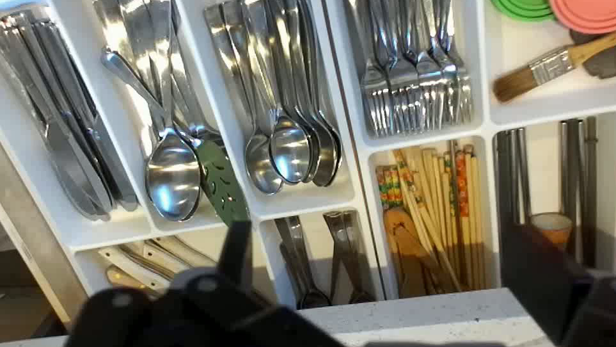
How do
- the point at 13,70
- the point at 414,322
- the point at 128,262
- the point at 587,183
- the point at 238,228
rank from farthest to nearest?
the point at 128,262 > the point at 587,183 > the point at 13,70 > the point at 414,322 > the point at 238,228

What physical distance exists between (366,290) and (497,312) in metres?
0.185

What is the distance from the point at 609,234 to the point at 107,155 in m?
0.551

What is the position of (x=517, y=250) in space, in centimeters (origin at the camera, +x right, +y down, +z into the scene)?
(6.7, 2.5, 15.2)

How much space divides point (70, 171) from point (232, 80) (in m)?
0.214

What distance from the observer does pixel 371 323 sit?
43.4 centimetres

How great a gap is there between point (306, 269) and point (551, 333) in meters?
0.454

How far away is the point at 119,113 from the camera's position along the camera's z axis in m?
0.468

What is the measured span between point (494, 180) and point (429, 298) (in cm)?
14.9

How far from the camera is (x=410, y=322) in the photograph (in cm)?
42.5

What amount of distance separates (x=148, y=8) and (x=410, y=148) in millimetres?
292

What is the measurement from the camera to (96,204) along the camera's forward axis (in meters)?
0.531

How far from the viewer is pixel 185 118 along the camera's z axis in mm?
473

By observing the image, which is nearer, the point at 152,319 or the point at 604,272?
the point at 152,319

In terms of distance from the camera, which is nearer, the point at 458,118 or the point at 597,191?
the point at 458,118

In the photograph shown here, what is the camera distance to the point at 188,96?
0.463 m

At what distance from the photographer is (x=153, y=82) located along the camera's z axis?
0.460 metres

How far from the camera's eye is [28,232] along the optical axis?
20.36 inches

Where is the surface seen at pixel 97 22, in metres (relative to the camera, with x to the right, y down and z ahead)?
(-0.201, -0.144, 0.445)

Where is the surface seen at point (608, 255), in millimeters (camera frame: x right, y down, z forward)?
(329, 90, 526)

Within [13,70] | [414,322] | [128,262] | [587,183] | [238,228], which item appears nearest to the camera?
[238,228]

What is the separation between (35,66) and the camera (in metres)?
0.459

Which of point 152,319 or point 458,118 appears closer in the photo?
point 152,319
